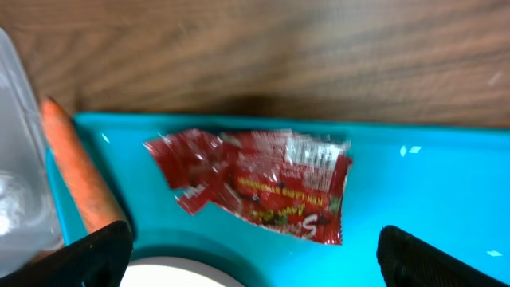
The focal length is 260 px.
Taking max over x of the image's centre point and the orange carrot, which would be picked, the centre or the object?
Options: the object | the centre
the centre
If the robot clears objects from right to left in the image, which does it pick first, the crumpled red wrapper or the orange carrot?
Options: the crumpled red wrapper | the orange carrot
the crumpled red wrapper
